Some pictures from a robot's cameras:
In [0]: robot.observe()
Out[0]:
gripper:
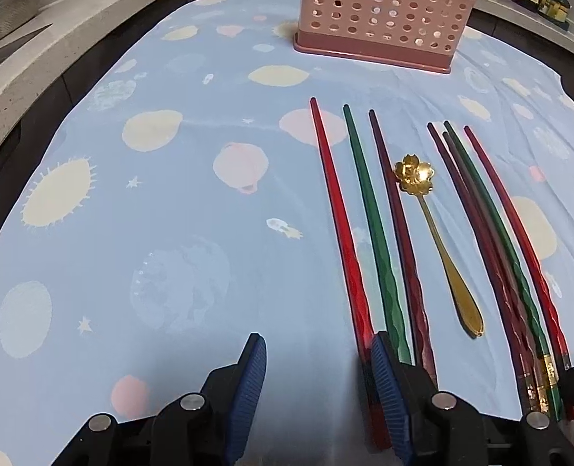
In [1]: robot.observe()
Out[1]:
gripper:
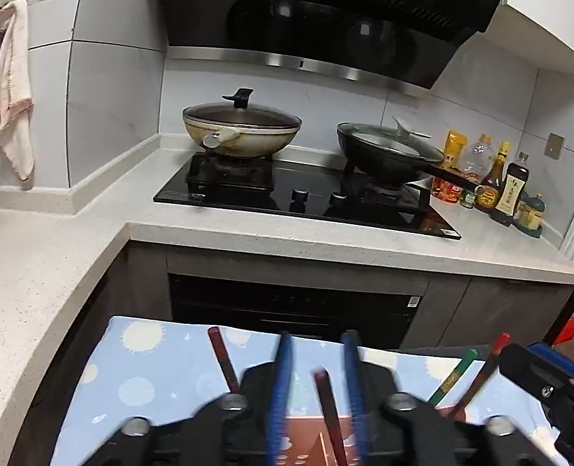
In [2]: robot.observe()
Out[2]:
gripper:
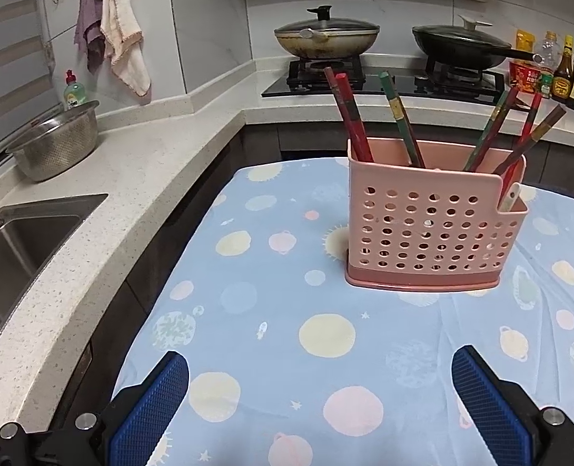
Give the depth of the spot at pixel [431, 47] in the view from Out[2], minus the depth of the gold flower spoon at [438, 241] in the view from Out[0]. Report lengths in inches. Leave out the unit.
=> 24.3
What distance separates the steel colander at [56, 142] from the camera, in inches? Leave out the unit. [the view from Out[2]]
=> 22.5
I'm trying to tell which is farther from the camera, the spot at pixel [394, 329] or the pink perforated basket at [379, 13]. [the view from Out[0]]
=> pink perforated basket at [379, 13]
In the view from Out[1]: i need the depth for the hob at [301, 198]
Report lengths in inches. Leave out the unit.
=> 29.9
